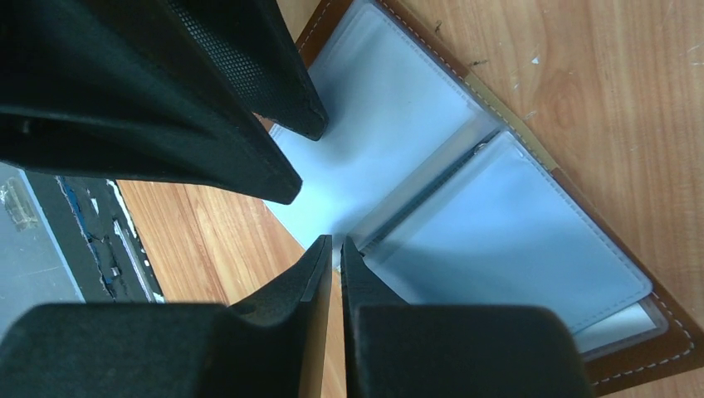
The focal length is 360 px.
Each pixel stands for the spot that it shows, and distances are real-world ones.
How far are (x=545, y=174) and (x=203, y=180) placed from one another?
10.3cm

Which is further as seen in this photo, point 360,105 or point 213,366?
point 360,105

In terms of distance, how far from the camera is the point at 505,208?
0.112 meters

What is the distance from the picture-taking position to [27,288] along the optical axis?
376 millimetres

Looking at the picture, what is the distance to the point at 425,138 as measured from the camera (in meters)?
0.121

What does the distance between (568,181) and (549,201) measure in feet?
0.060

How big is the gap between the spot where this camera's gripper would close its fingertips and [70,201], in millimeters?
248

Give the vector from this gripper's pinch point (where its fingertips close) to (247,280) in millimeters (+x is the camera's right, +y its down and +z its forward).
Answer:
(-53, 29, 60)

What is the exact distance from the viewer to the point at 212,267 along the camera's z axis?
221mm

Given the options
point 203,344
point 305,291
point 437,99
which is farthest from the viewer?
point 437,99

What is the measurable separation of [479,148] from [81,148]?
11.7 cm

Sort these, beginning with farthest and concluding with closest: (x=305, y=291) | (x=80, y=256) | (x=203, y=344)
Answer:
(x=80, y=256) → (x=305, y=291) → (x=203, y=344)

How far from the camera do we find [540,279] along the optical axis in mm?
105

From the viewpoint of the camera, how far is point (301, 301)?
8.1 centimetres

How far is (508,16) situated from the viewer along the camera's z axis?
11.1 cm

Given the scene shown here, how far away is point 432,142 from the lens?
121 millimetres

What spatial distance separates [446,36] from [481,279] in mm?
83

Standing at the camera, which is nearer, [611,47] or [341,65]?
[611,47]

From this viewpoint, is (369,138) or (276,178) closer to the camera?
(276,178)

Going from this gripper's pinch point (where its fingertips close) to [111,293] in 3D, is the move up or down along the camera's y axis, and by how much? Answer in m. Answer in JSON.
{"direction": "down", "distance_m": 0.060}

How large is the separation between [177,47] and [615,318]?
0.407 feet

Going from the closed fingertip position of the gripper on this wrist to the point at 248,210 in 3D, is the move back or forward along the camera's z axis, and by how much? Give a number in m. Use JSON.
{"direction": "forward", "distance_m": 0.042}

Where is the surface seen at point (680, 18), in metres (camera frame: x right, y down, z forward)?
(0.087, -0.047, 0.094)

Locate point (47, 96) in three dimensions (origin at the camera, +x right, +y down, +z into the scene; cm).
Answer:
(-6.8, -2.3, 8.0)

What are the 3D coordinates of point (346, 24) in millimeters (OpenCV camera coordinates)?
(-1, -60, 124)

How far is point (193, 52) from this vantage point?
78 mm

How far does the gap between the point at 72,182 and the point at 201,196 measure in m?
0.143
